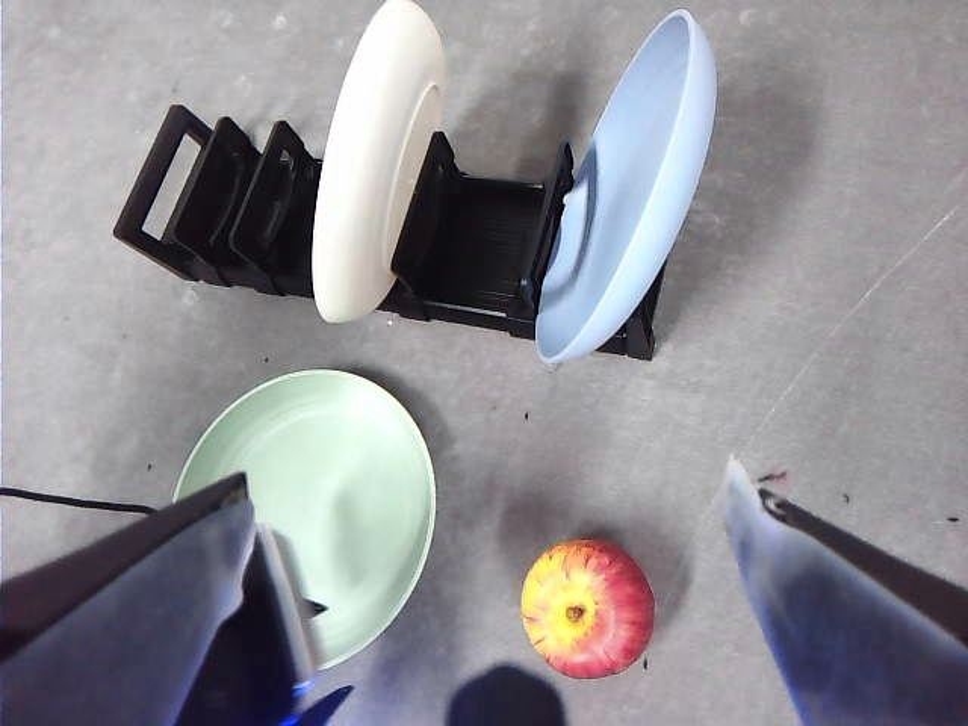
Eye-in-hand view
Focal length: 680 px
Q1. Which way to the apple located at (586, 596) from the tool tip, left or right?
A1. right

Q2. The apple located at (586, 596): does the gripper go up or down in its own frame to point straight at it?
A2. down

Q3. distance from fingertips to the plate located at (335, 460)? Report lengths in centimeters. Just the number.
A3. 37.1

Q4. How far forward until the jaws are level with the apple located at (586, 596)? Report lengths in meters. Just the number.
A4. 0.170

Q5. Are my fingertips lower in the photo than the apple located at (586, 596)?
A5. no

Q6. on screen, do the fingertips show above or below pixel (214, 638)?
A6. above

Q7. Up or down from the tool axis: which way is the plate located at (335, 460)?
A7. down

